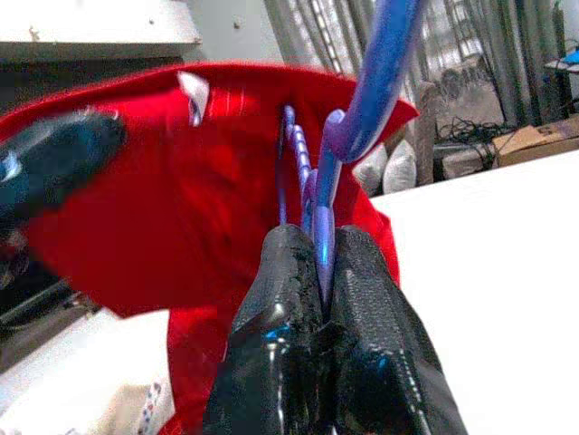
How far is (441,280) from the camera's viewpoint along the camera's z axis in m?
0.464

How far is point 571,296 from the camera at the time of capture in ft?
1.177

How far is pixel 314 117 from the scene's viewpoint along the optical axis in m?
0.200

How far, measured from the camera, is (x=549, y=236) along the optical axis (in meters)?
0.467

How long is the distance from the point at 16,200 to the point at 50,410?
19.55 inches

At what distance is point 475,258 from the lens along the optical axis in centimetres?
48.1

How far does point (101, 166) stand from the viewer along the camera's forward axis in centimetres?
16.1

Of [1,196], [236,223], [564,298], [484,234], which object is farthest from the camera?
[484,234]

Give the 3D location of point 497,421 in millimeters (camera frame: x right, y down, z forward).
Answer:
(154, 154, 269)

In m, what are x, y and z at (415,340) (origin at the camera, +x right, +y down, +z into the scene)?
(0.021, 0.021, 0.060)

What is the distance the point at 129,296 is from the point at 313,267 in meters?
0.180

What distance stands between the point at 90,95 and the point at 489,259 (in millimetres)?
475

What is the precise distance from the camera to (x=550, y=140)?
1.212 metres

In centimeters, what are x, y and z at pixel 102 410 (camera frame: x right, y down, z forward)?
(-23.0, 24.4, 44.9)

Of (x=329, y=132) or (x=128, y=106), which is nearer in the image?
(x=329, y=132)

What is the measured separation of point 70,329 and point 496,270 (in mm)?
875

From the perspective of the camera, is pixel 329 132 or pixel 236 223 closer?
pixel 329 132

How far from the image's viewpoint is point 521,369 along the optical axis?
0.994 feet

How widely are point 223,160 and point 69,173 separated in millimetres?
69

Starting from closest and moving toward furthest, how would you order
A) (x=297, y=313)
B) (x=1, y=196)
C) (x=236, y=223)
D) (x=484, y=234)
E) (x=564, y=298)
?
(x=297, y=313)
(x=1, y=196)
(x=236, y=223)
(x=564, y=298)
(x=484, y=234)

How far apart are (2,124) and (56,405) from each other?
0.497m

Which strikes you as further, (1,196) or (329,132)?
(1,196)

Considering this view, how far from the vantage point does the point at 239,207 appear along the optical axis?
204 mm
